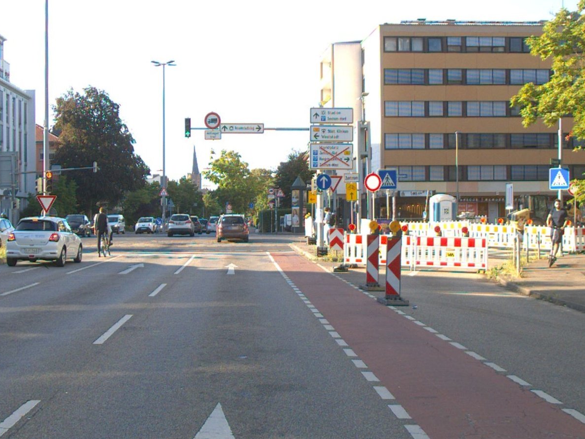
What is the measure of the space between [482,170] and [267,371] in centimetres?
6868

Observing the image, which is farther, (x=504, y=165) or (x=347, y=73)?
(x=347, y=73)

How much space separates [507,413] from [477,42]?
71400mm

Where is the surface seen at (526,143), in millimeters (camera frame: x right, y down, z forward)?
(21582, -6723, 74608)

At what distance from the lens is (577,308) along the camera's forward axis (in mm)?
14969

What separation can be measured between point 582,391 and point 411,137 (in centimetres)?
6699

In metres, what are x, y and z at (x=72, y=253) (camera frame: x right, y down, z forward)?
(-7.14, 1.04, 25.34)

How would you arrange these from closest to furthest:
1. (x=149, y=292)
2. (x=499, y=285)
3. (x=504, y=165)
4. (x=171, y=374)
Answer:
(x=171, y=374)
(x=149, y=292)
(x=499, y=285)
(x=504, y=165)

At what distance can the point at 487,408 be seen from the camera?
6668 millimetres

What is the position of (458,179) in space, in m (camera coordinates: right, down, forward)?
(15.27, -3.52, 74.04)

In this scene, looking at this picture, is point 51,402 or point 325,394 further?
point 325,394

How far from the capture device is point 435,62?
73.6 metres

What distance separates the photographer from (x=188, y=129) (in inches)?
1373

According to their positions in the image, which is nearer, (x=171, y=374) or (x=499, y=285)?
(x=171, y=374)

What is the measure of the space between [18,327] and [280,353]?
4.12 m

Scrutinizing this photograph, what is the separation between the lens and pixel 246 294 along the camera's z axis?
16.3 meters

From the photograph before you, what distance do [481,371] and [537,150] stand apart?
69967 mm

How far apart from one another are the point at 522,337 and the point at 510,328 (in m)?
0.94

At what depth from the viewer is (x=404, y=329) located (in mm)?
11349

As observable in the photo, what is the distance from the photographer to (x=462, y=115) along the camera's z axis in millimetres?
73897

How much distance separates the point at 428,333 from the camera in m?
11.2

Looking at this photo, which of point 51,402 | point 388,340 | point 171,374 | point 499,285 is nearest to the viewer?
point 51,402

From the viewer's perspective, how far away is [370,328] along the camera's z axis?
11316 millimetres
